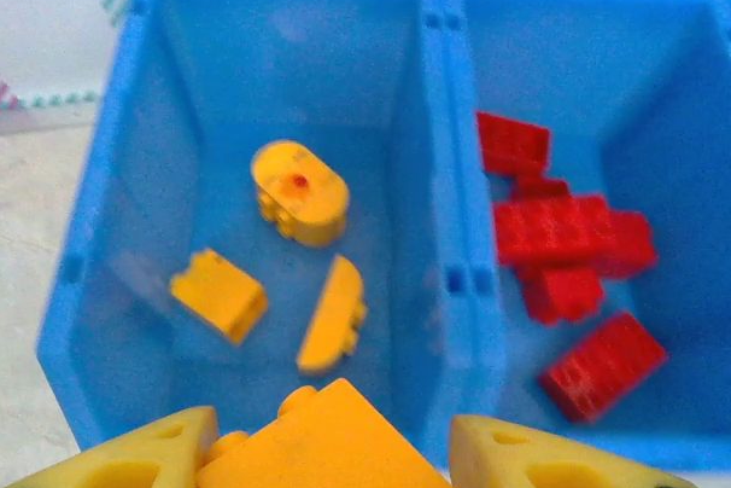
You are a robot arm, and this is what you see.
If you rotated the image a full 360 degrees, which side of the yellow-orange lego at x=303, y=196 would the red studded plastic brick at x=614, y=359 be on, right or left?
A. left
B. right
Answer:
B. right
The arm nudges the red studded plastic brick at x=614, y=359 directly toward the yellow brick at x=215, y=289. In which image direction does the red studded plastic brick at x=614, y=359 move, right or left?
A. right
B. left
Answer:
B. left
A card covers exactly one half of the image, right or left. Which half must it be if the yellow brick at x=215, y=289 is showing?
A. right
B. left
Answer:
A. right
